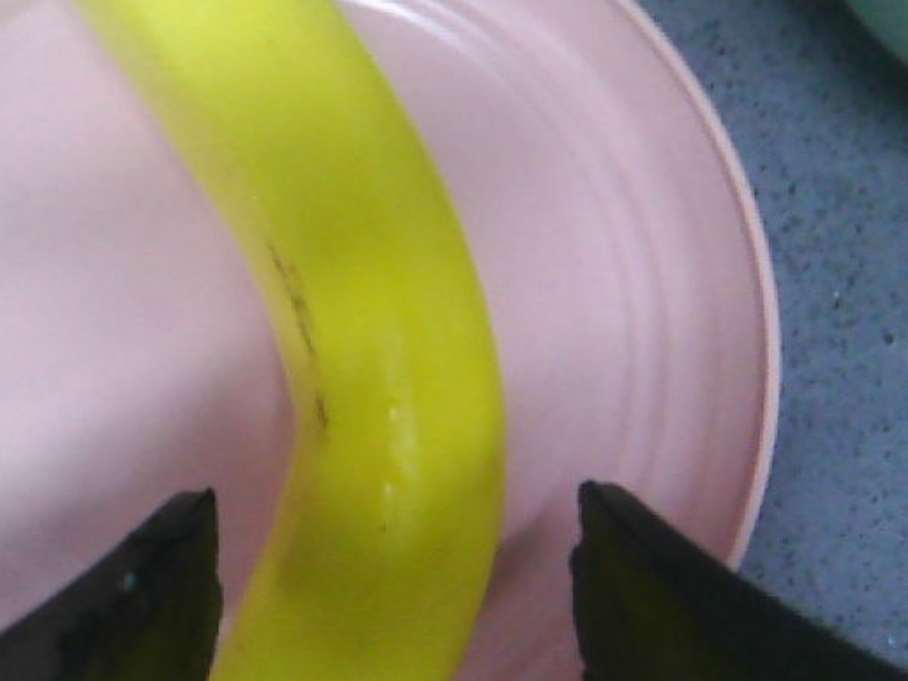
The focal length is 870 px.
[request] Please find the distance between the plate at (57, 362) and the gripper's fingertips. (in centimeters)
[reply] 9.1 cm
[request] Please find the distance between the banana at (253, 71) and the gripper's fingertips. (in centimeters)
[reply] 8.1 cm
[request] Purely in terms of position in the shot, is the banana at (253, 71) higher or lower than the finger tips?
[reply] higher
